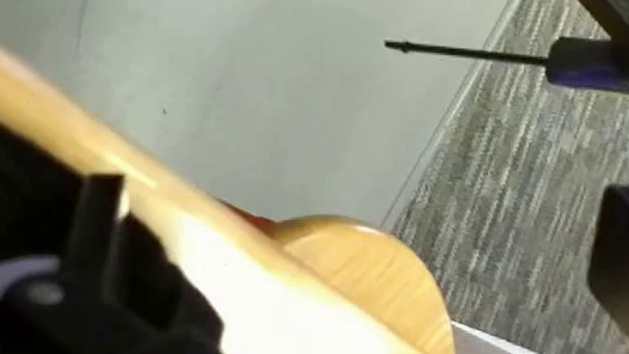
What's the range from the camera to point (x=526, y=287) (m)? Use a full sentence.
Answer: The distance from the camera to point (x=526, y=287) comes out to 2.28 m.
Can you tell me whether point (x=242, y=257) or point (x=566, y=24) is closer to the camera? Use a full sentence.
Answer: Of point (x=242, y=257) and point (x=566, y=24), the lower depth value goes to point (x=242, y=257).
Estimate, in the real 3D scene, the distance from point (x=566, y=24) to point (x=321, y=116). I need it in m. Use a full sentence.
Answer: A straight line from point (x=566, y=24) to point (x=321, y=116) would be 0.72 m long.
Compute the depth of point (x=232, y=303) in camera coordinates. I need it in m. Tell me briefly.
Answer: Point (x=232, y=303) sits 0.19 m from the camera.
